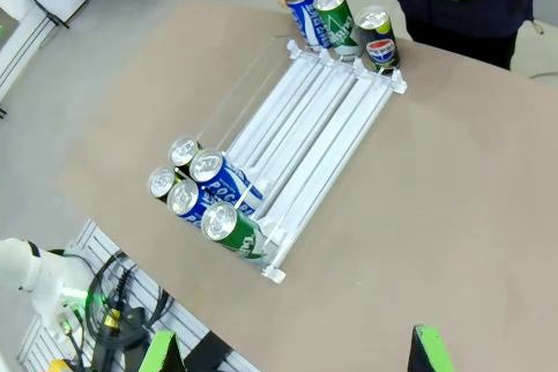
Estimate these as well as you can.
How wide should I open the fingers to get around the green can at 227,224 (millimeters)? roughly 47mm
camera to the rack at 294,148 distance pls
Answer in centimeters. Estimated at 68.7cm.
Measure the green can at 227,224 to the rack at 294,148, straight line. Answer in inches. Best guess: 8.8in.
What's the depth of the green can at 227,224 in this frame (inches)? About 20.2in.
